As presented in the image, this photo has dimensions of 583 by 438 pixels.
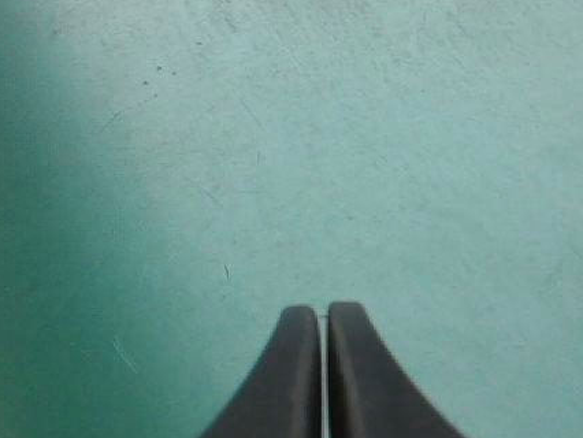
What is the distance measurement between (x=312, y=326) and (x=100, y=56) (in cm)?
34.0

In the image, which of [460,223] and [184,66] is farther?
[184,66]

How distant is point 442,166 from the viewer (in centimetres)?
33.5

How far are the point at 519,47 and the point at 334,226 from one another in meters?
0.163

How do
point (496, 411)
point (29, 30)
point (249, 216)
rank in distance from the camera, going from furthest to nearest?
point (29, 30), point (249, 216), point (496, 411)

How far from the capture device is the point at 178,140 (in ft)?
1.183

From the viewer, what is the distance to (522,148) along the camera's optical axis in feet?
1.104

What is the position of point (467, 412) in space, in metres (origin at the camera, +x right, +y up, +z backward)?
(0.068, -0.074, -0.264)

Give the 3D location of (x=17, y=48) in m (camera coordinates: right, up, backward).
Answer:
(-0.167, 0.104, -0.416)

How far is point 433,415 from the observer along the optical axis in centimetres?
8.2

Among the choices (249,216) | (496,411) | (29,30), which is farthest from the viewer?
(29,30)

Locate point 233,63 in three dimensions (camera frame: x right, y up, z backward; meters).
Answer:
(-0.034, 0.091, -0.393)

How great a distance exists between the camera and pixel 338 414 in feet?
0.315

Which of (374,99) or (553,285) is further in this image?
(374,99)

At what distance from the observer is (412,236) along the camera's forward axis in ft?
1.025

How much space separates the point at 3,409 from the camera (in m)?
0.283

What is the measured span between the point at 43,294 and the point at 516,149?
23.6 cm

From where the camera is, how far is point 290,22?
411 millimetres

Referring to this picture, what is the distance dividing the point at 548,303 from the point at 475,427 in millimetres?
64

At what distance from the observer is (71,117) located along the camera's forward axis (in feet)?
1.239

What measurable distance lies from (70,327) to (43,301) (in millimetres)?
20

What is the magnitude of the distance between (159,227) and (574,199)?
19.7 centimetres
